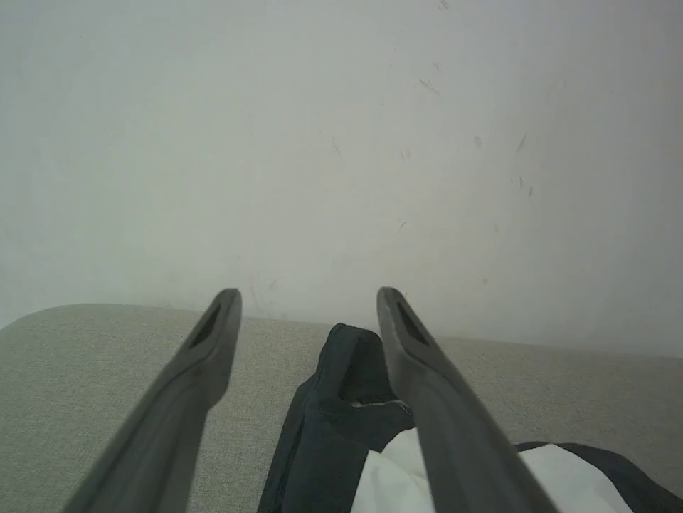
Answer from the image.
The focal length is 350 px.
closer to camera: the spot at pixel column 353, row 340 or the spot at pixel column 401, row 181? the spot at pixel column 353, row 340
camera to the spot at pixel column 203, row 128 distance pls around 49.3 cm
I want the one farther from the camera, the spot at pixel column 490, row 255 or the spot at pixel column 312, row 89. the spot at pixel column 490, row 255
